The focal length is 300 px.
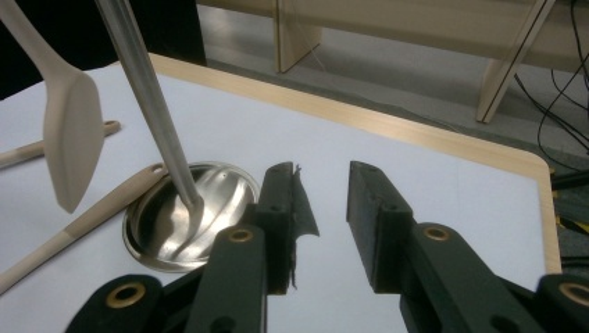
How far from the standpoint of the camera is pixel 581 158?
129.8 centimetres

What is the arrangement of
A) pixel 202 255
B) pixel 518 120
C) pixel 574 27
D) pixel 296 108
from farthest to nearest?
1. pixel 518 120
2. pixel 574 27
3. pixel 296 108
4. pixel 202 255

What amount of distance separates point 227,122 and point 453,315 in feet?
1.370

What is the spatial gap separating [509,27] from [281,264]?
5.092 ft

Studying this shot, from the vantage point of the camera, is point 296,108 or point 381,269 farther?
point 296,108

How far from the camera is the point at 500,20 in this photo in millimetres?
1210

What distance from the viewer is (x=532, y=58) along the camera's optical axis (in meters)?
1.240

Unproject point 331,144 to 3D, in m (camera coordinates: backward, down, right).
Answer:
(-0.402, -0.030, 0.050)

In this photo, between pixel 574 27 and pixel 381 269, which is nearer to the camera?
pixel 381 269

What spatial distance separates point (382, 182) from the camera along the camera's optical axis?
3.51 inches

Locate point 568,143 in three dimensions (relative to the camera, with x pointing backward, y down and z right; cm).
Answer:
(-137.2, -11.1, 126.3)

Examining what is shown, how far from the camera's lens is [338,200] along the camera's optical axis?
13.20 inches

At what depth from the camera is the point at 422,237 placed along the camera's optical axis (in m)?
0.070

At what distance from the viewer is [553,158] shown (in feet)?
4.267

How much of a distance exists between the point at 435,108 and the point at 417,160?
1384mm

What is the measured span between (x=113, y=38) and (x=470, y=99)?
185.7 centimetres

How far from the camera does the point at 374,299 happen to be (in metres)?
0.257

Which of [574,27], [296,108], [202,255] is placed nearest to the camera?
[202,255]

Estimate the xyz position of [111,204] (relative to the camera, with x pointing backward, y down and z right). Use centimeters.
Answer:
(-31.3, 3.8, -18.9)

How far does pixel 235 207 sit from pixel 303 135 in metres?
0.148

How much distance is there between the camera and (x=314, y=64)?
194.8cm

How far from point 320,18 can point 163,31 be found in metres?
0.778
